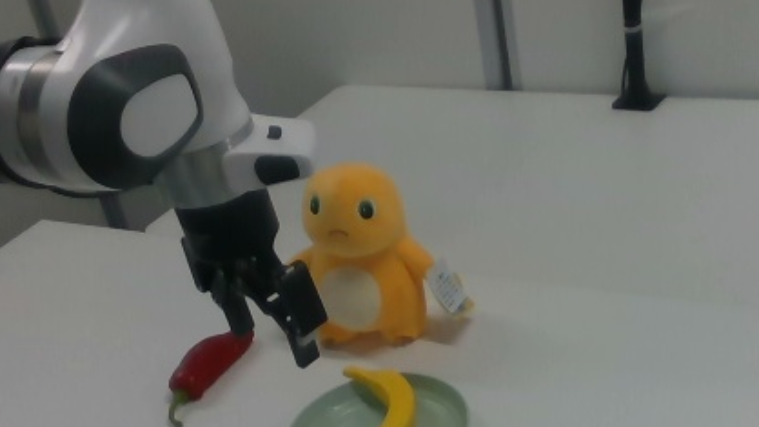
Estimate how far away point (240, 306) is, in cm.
99.2
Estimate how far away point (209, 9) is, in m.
0.797
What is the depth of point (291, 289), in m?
0.882
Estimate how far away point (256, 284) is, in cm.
90.8
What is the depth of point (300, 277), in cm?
88.6
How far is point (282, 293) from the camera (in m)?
0.884
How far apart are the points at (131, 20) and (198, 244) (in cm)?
19.5
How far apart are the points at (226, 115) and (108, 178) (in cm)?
12.0
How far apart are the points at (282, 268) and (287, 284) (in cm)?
1.8
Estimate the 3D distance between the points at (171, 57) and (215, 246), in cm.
16.8
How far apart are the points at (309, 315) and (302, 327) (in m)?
0.019
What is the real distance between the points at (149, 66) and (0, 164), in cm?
12.7
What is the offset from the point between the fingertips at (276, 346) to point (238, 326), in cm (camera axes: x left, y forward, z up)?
3.8, 1.8, 1.8
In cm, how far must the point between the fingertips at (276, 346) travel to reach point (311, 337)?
6.3
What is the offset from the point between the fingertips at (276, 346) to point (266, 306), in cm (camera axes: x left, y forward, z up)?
-0.4, -7.1, 3.4
